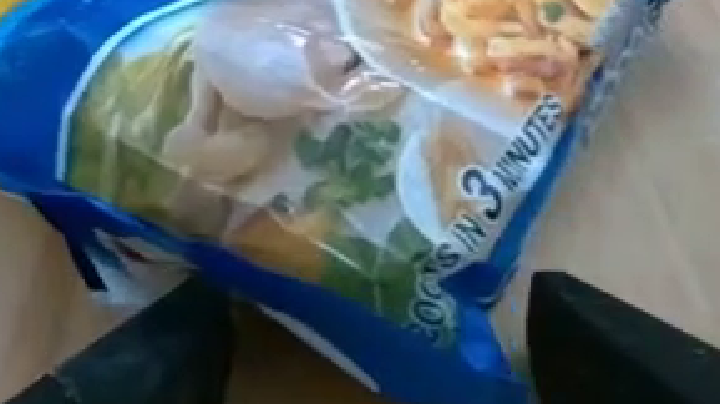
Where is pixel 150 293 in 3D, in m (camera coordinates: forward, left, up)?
(0.094, 0.025, -0.011)

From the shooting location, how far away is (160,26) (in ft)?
0.301

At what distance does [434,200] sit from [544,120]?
0.020m

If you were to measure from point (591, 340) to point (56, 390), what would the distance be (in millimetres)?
55

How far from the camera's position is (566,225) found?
0.397 feet

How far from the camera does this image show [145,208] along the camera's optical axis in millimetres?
84

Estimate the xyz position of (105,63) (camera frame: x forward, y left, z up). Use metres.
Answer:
(0.088, 0.029, 0.016)

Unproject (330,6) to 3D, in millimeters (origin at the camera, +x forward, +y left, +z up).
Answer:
(96, 4, 24)

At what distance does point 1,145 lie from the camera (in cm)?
8.6

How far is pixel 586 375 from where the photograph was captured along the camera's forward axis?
9.0 centimetres

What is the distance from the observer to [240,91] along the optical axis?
0.283ft

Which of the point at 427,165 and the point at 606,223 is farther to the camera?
the point at 606,223

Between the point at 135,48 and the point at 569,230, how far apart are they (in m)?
0.067

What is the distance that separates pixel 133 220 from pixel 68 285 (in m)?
0.022

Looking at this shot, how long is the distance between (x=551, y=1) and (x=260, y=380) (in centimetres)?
6.1

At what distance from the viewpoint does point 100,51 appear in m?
0.089

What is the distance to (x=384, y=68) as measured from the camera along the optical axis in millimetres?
91

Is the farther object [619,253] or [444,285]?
[619,253]

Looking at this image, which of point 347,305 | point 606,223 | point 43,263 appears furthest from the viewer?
point 606,223

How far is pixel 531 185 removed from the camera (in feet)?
0.299

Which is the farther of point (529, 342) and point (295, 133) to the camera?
point (529, 342)

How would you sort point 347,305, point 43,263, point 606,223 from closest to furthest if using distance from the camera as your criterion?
point 347,305 → point 43,263 → point 606,223

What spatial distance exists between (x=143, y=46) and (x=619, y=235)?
0.240 feet
